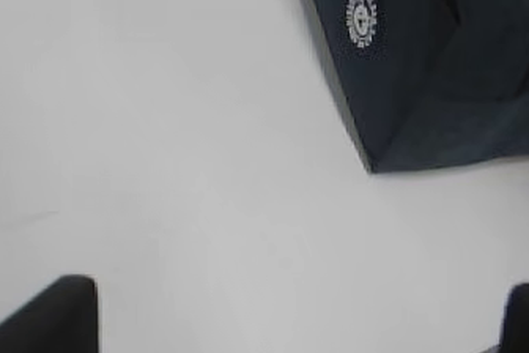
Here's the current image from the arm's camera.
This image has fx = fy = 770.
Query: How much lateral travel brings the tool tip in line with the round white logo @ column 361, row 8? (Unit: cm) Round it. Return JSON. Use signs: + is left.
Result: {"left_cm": -4}
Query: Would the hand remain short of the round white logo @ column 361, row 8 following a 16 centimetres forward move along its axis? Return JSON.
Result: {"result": true}
